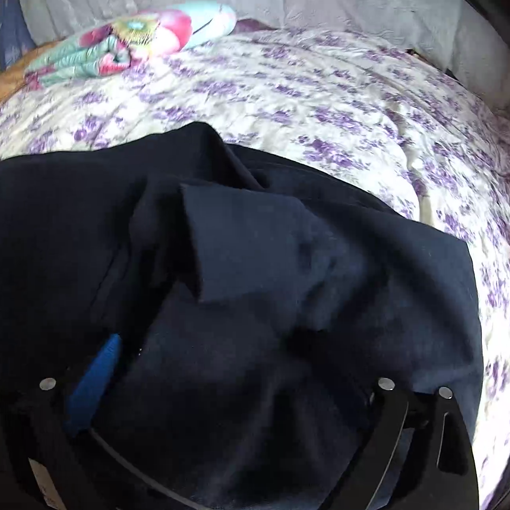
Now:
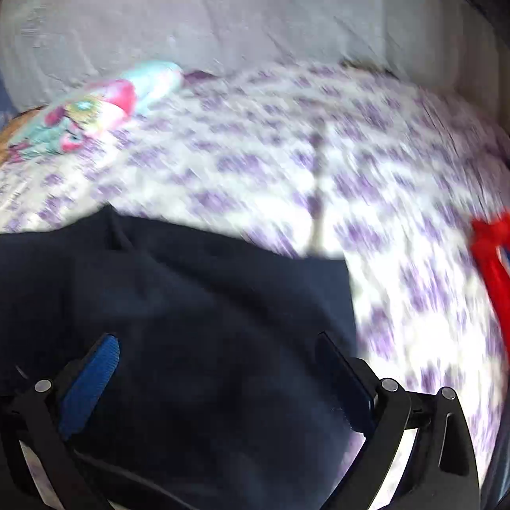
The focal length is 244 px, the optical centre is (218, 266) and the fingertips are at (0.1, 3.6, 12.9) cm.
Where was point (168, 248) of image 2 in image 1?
[314, 195]
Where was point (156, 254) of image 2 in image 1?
[305, 199]
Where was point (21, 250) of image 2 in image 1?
[51, 170]
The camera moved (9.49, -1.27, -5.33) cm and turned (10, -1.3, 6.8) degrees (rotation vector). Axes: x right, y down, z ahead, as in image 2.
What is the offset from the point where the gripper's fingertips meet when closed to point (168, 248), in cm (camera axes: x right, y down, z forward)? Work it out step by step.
In image 1: (314, 195)
Lens distortion: significant, but it mostly cancels in the depth
With the camera's turn undone = (314, 195) rotated by (-10, 1.3, -6.8) degrees = (310, 228)
Parallax in x = 310 − 168 = 142 px
Pixels from centre = 310 − 218 = 92 px
Depth = (focal length × move right − pixels from centre × move ahead) ÷ parallax = (244 × 9.49 − 92 × (-5.33)) ÷ 142 = (2315.56 − (-490.36)) ÷ 142 = 2805.92 ÷ 142 = 19.8 cm
Right of the camera = (x − centre x) × depth ÷ focal length = (168 − 218) × 19.8 ÷ 244 = -4.1 cm
Down from the camera = (y − centre y) × depth ÷ focal length = (248 − 266) × 19.8 ÷ 244 = -1.5 cm
Offset = (right, down, depth) − fingertips = (-4.1, -1.5, 19.8) − (0.1, 3.6, 12.9) = (-4.2, -5.1, 6.9) cm
Between the fingers? no
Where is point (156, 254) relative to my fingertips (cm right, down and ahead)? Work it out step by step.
In image 1: (305, 199)
Lens distortion: small
With the camera's turn undone = (305, 199) rotated by (-10, 1.3, -6.8) degrees = (302, 233)
Parallax in x = 302 − 156 = 146 px
Pixels from centre = 302 − 218 = 84 px
Depth = (focal length × move right − pixels from centre × move ahead) ÷ parallax = (244 × 9.49 − 84 × (-5.33)) ÷ 146 = (2315.56 − (-447.72)) ÷ 146 = 2763.28 ÷ 146 = 18.9 cm
Right of the camera = (x − centre x) × depth ÷ focal length = (156 − 218) × 18.9 ÷ 244 = -4.8 cm
Down from the camera = (y − centre y) × depth ÷ focal length = (254 − 266) × 18.9 ÷ 244 = -0.9 cm
Offset = (right, down, depth) − fingertips = (-4.8, -0.9, 18.9) − (0.1, 3.6, 12.9) = (-4.9, -4.5, 6.0) cm
Between the fingers? no
